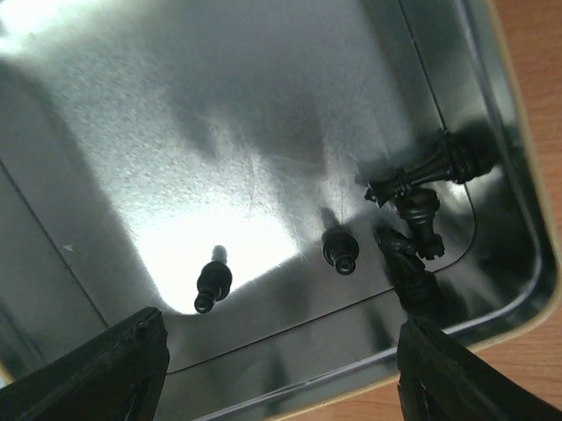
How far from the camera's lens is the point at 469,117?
118mm

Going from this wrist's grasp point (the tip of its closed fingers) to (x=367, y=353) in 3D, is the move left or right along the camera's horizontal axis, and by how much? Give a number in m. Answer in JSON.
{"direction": "right", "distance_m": 0.031}

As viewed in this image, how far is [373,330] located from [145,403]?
9.0 centimetres

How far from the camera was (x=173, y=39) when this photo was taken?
0.138m

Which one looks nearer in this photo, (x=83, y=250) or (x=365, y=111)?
(x=365, y=111)

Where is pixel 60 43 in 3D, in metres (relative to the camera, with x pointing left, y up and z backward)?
(0.091, 0.068, -0.140)

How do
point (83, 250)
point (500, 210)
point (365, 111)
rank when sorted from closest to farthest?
point (500, 210)
point (365, 111)
point (83, 250)

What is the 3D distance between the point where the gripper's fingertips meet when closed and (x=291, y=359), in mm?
58

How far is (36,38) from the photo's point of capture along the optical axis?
0.140 meters

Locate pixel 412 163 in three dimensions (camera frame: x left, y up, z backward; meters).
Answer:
(-0.055, 0.019, -0.144)

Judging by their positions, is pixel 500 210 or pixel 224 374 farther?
pixel 224 374

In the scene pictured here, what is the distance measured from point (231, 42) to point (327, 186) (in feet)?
0.233

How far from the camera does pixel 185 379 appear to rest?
16.7 centimetres

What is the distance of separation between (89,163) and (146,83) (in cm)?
4.4

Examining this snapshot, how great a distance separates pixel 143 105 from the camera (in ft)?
0.477

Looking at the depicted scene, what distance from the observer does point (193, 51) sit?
0.457ft

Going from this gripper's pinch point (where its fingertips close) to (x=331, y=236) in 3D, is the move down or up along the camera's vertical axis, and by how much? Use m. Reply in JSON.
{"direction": "up", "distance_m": 0.020}

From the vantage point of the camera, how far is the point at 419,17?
0.125m

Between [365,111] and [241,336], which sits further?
[241,336]

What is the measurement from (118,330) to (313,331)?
102 millimetres

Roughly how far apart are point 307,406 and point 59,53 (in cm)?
16.9

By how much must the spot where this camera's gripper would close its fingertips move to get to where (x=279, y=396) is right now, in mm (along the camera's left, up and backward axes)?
(2, -37, -30)

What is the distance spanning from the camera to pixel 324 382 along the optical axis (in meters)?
0.123

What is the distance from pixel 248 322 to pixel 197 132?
93 millimetres

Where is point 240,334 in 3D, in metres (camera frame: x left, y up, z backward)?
(0.020, -0.062, -0.169)

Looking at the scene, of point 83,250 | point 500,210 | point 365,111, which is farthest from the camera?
point 83,250

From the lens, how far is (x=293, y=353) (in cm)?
14.7
